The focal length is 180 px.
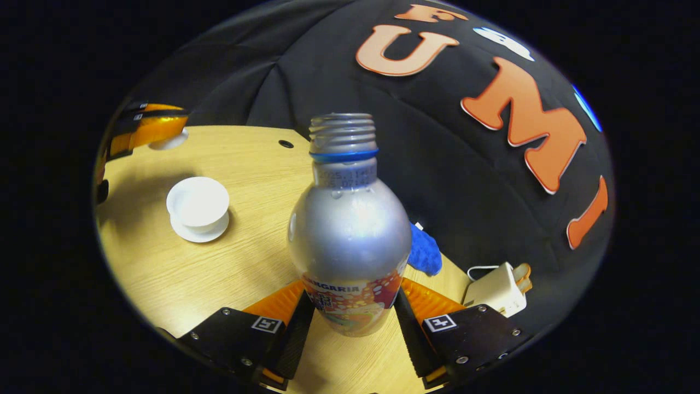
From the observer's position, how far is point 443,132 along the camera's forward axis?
0.32m

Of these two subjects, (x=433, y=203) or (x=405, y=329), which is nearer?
(x=405, y=329)

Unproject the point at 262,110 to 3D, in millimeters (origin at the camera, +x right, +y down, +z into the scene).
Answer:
(-333, -386, 509)

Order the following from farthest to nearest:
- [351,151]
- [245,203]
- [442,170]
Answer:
[442,170], [245,203], [351,151]

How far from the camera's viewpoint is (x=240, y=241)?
195mm

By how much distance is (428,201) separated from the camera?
397 millimetres

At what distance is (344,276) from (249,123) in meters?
0.72

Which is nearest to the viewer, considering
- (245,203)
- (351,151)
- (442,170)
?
(351,151)

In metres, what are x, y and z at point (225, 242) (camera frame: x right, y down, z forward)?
(-0.167, 0.061, 0.180)

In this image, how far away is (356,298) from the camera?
73 mm

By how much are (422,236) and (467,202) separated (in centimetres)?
14.2

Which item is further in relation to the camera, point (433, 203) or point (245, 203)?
point (433, 203)

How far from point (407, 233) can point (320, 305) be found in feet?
0.23

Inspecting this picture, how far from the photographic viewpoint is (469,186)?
1.077 ft

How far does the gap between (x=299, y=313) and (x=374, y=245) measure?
0.237 feet

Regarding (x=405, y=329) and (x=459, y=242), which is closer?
(x=405, y=329)

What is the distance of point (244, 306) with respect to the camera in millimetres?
133

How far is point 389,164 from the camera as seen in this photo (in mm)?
420

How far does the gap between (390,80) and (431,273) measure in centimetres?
52.4

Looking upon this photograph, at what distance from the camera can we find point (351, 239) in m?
0.06

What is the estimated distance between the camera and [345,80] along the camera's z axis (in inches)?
14.83

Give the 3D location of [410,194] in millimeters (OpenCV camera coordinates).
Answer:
(145, -19, 418)
